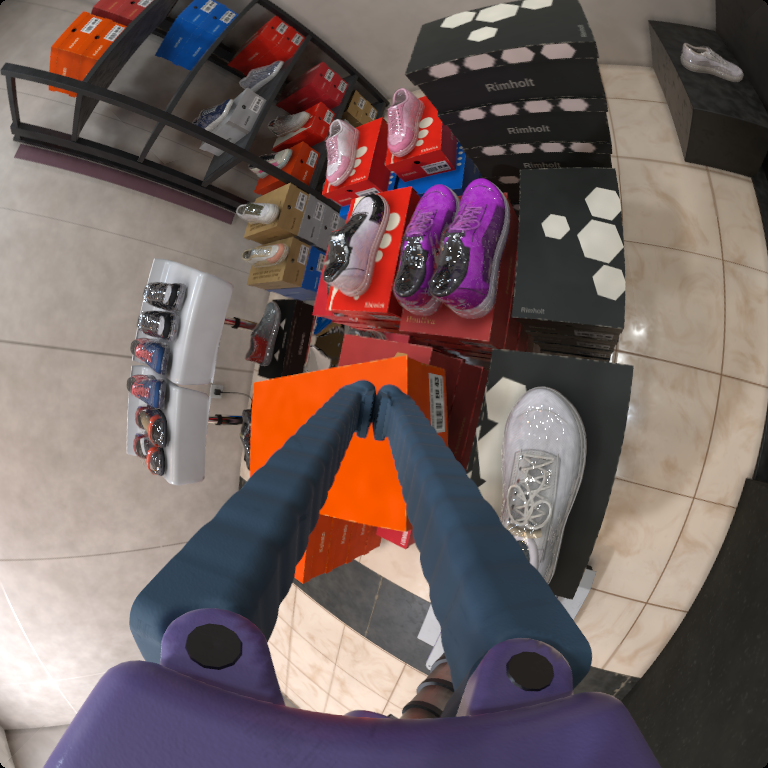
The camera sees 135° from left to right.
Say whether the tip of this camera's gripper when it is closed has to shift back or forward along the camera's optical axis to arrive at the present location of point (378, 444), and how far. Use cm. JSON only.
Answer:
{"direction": "forward", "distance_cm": 10.6}

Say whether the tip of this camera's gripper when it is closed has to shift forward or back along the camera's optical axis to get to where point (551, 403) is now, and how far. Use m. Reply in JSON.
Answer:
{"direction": "forward", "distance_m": 0.069}

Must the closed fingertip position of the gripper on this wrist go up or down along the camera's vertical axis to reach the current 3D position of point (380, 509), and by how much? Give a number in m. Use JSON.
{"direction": "down", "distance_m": 0.135}

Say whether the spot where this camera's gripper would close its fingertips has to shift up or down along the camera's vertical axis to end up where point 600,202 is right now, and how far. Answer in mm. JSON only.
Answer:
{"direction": "up", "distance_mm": 383}

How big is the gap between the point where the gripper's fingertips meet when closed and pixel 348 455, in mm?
157

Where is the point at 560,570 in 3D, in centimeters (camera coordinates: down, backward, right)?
(27.5, -37.6, 26.0)

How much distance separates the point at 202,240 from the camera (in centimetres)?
151.0

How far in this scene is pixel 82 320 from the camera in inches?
42.38

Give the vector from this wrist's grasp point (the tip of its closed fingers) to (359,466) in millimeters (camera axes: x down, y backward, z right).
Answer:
(86, -119, -23)

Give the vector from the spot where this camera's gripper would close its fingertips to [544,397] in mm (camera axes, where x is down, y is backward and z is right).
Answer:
(-6, -76, 212)

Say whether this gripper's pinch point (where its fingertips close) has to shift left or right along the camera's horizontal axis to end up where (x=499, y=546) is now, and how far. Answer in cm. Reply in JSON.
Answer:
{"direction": "right", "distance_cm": 4.3}

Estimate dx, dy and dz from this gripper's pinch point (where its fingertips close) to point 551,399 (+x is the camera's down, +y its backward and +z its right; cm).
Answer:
(-0.4, -7.0, 22.0)

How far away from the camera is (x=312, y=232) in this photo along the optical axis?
4.466 feet

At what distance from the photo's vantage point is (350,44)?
42.34 inches

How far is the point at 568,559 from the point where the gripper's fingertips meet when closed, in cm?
36.8

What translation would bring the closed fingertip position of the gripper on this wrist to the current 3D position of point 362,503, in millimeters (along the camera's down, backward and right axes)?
(134, -107, -19)

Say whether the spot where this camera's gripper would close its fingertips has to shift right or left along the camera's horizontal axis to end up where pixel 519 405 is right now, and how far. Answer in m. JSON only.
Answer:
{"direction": "right", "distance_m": 0.187}

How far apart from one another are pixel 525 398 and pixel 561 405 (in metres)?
0.049

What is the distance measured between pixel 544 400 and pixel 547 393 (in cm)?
1.0
